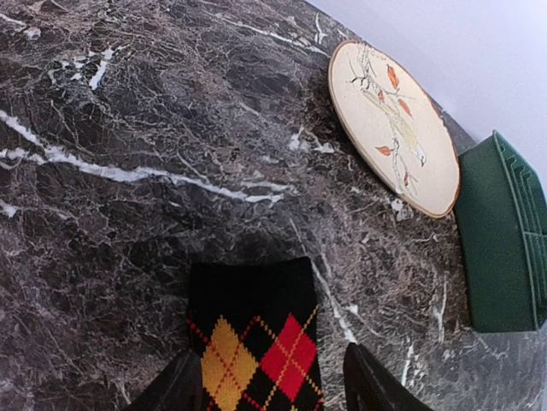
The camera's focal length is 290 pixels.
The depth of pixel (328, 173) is 8.7 inches.
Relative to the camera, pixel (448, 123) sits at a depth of 15.5 inches.
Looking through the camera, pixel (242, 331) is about 5.8 inches away.
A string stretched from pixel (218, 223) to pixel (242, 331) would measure 2.5 inches.
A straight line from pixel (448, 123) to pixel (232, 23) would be 14.1 inches long.
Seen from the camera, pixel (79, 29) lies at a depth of 6.3 inches.
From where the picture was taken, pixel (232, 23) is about 9.1 inches away.
